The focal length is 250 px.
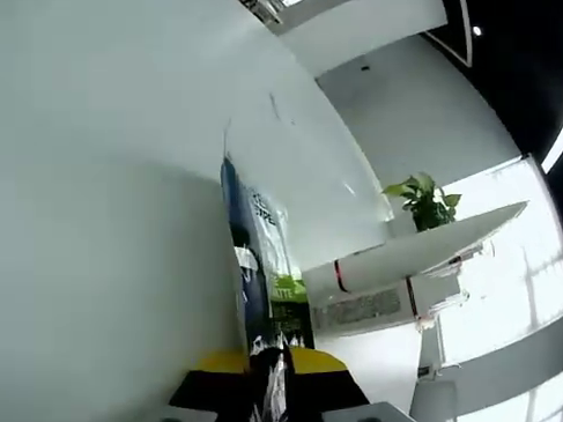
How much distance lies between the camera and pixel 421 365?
5.434ft

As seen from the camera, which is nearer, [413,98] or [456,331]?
[456,331]

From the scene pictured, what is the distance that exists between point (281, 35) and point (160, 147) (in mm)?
2469

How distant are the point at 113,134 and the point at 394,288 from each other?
0.621 ft

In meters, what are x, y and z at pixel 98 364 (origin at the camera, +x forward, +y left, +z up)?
(0.057, 0.067, -0.055)

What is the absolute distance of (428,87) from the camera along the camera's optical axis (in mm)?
2288

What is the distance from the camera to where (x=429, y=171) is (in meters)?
2.144

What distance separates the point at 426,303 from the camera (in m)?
0.130

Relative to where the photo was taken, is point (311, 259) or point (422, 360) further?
point (422, 360)

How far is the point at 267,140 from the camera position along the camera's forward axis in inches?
9.98

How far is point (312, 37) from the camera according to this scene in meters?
1.986

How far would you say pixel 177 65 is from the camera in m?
0.169

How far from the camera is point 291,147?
12.16 inches

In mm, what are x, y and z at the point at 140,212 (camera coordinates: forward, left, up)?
(102, 66, 1)

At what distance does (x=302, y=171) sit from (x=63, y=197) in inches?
10.34

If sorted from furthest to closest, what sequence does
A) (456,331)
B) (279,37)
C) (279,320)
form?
(279,37) → (456,331) → (279,320)

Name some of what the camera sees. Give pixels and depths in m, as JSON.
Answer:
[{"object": "tube", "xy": [429, 249], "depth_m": 0.137}]

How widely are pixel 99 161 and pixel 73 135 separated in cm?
2.0
